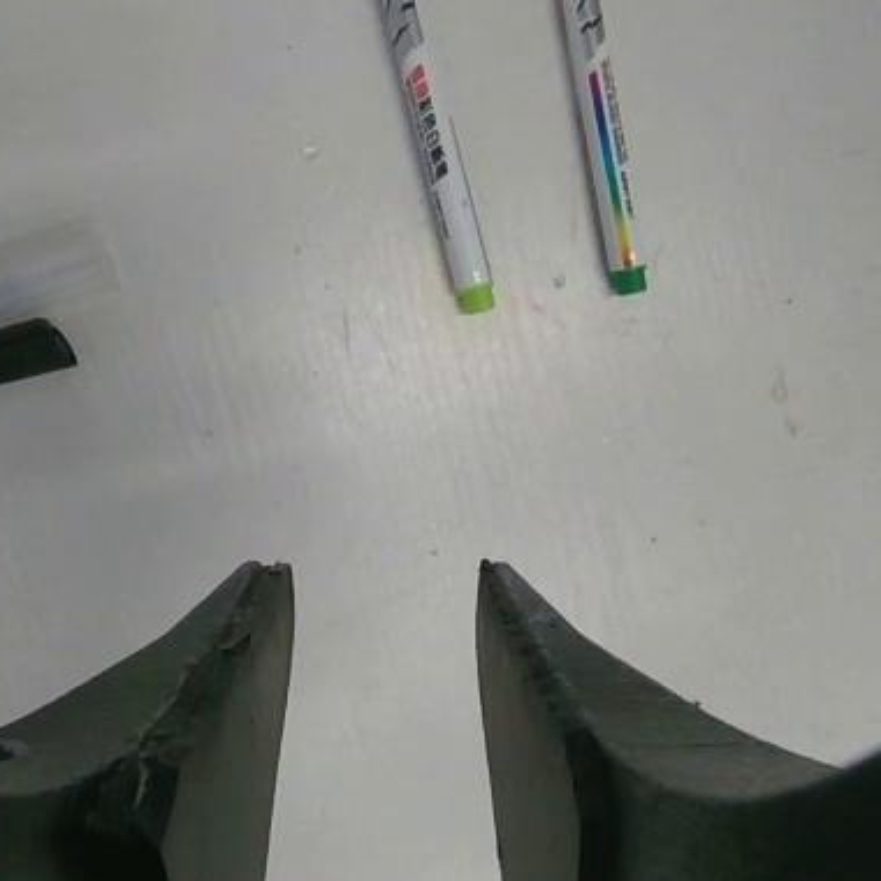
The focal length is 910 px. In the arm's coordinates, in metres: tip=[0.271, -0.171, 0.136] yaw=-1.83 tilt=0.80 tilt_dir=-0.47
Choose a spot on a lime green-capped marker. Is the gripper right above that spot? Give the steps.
Lime green-capped marker: pixel (423, 98)
Where the gripper would land: (301, 495)
Offset right in the picture ≈ 0.033 m
Offset up in the picture ≈ 0.111 m
Picture right, in the arm's axes = (cos(yaw), sin(yaw)) = (cos(-1.83), sin(-1.83)) = (-0.256, -0.967)
Picture up, in the arm's axes = (-sin(yaw), cos(yaw)) = (0.967, -0.256)
Move = offset right * picture right + offset up * picture up = 0.033 * (-0.256, -0.967) + 0.111 * (0.967, -0.256) = (0.099, -0.060) m
Target = tip + move = (0.271, -0.171) + (0.099, -0.060) = (0.370, -0.231) m
Distance to move = sqrt(0.099^2 + (-0.060)^2) = 0.116 m
Lined up (within 0.02 m)? 0.116 >= 0.02, so no
